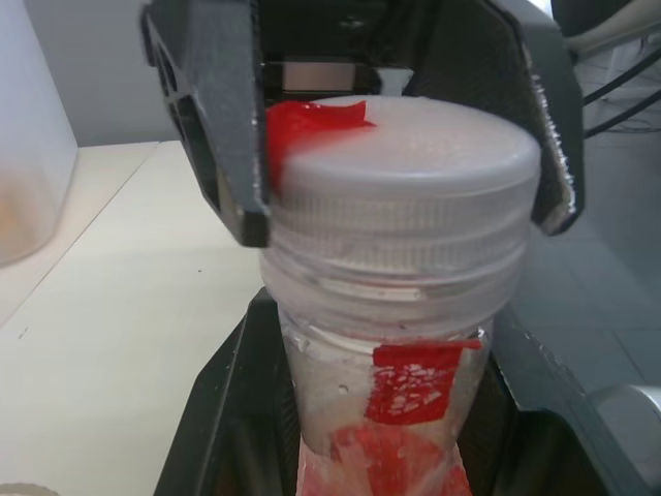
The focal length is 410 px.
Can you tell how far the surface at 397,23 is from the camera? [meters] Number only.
0.088
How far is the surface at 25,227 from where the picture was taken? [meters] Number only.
0.383
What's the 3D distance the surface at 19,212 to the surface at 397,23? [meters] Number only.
0.418
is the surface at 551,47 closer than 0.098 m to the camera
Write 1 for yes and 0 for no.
1
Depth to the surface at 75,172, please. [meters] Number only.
0.568
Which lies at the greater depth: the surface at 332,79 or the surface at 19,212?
surface at 19,212
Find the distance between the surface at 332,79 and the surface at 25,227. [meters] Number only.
0.408
